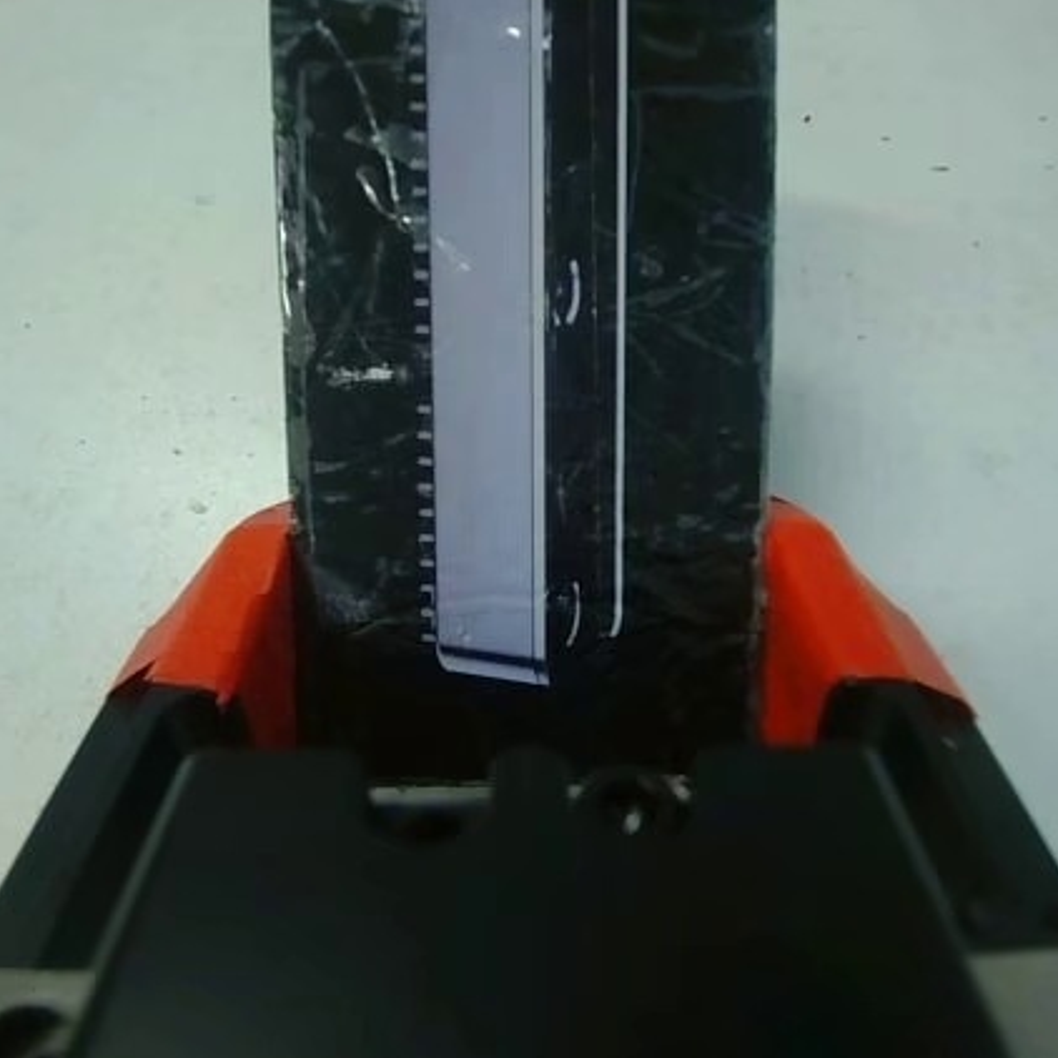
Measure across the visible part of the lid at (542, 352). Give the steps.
True size ≈ 6.1 cm
Opposite edges: (287, 352), (768, 352)
Size in pixels = 768 - 287 = 481 px
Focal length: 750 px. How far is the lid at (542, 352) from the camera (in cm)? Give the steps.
Depth = focal length × true size / size in pixels = 750 × 6.1 / 481 = 9.5 cm
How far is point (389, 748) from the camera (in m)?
0.100
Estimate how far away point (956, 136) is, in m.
0.177
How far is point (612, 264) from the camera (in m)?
0.092
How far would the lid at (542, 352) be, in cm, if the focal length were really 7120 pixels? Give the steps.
Depth = focal length × true size / size in pixels = 7120 × 6.1 / 481 = 90.3 cm
